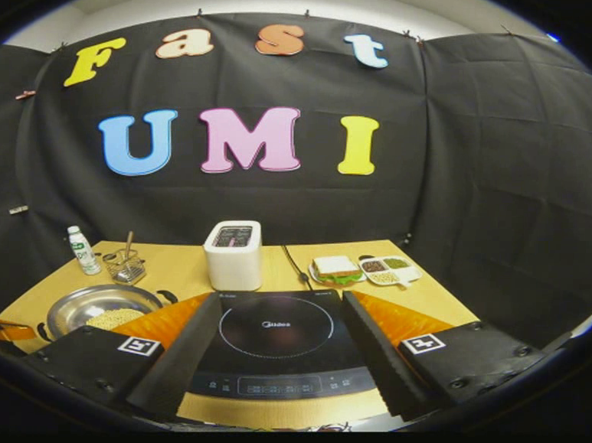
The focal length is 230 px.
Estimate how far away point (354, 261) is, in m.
0.67
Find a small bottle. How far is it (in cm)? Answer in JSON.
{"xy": [89, 265], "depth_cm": 49.3}
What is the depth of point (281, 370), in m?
0.25
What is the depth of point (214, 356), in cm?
27.3
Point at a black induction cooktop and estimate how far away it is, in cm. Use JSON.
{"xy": [280, 356], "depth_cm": 28.2}
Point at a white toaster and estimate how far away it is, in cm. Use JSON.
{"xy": [233, 245], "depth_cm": 50.1}
